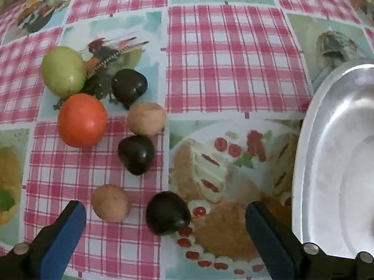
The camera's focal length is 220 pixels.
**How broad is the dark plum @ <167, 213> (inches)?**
1.1 inches.

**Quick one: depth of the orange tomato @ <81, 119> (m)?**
0.138 meters.

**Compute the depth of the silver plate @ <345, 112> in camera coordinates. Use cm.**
13.6 centimeters.

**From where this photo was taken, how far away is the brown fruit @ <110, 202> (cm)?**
12.9 centimeters.

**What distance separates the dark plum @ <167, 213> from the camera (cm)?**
12.4 centimeters.

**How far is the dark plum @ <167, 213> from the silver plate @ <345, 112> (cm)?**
16.2 centimeters.

